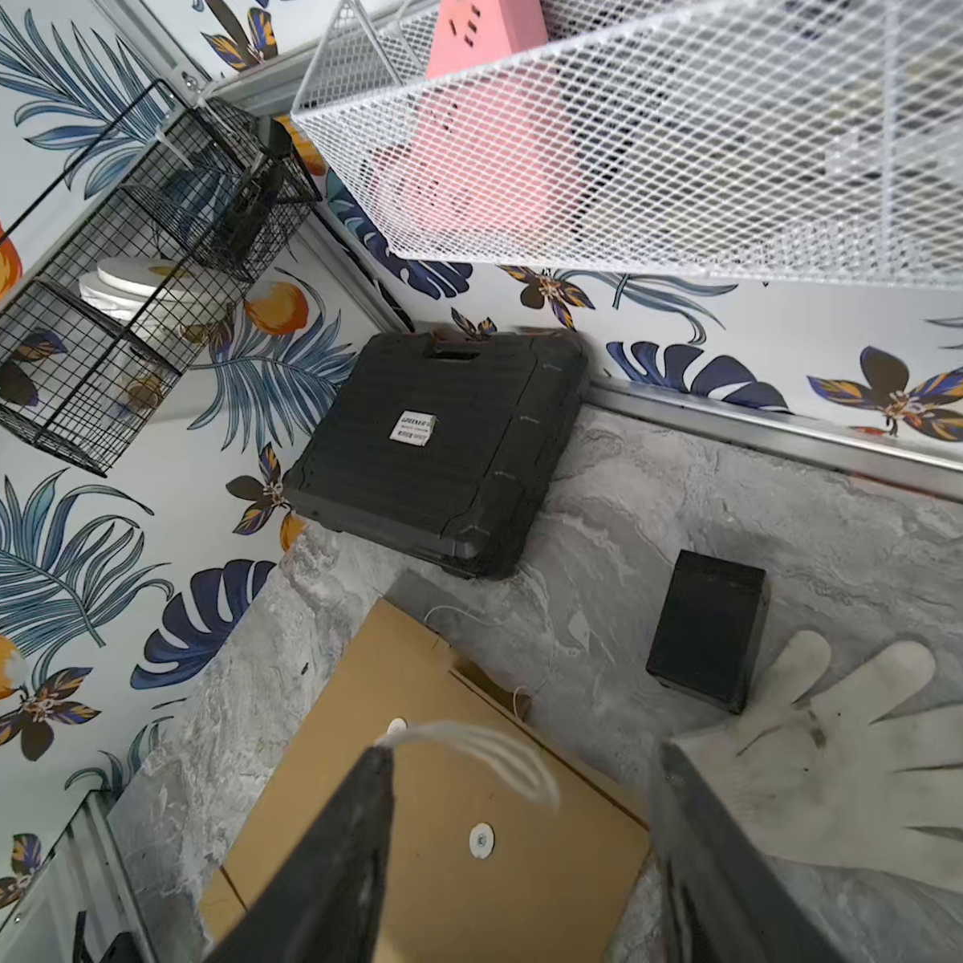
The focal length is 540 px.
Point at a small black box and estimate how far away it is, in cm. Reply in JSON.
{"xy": [715, 603], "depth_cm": 43.2}
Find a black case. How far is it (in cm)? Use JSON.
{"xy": [442, 499], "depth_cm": 58.2}
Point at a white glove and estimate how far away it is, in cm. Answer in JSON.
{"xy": [822, 777], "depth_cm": 38.0}
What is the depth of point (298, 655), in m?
0.68
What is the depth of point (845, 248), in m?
0.20
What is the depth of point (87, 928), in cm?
61.1
